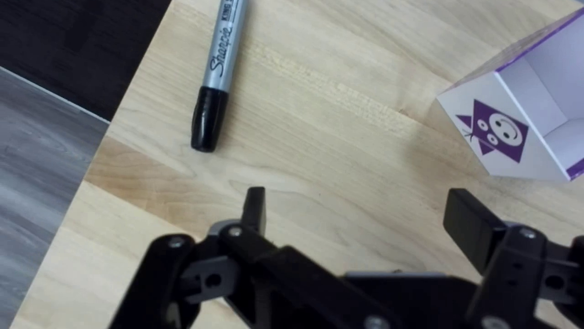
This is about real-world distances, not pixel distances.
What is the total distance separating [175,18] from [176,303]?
255mm

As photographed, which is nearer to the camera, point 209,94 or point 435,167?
point 209,94

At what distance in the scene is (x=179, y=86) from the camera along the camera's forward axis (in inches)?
10.91

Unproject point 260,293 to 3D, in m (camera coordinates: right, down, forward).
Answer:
(-0.010, 0.037, 0.096)

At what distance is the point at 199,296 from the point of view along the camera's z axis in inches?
4.45

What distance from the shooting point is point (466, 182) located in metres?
0.280

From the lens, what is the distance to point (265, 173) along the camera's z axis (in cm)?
27.9

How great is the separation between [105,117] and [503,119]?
1160 millimetres

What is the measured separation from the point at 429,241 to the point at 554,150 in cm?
11.3

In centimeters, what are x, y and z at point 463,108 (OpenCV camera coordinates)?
(12.8, -4.3, 25.3)

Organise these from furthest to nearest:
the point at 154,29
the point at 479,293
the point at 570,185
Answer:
the point at 154,29 → the point at 570,185 → the point at 479,293

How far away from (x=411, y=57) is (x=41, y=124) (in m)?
1.230

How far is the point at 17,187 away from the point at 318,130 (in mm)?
1248

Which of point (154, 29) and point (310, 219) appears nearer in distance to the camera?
point (310, 219)

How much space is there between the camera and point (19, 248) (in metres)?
1.110

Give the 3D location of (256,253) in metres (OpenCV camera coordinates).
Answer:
(-0.011, 0.026, 0.100)

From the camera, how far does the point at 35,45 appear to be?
3.527 feet

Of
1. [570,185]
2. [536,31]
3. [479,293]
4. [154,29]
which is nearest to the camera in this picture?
[479,293]

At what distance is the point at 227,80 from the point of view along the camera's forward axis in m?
0.260

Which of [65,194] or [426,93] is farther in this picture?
[65,194]

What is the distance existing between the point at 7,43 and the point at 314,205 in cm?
129.7

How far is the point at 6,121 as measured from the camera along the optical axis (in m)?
1.090

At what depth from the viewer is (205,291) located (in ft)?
0.373
